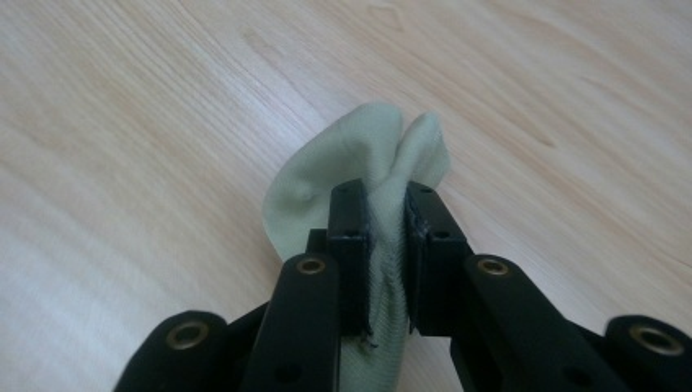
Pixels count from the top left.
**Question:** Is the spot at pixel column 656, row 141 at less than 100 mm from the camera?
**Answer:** No

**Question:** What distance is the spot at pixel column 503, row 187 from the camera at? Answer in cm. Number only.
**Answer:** 15.8

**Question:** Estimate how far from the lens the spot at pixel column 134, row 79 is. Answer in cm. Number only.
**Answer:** 14.9

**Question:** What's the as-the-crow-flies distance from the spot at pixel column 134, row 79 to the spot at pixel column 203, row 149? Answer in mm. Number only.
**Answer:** 44

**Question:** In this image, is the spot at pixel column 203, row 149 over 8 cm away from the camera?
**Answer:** Yes

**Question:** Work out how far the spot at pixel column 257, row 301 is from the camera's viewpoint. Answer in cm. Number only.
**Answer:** 12.9

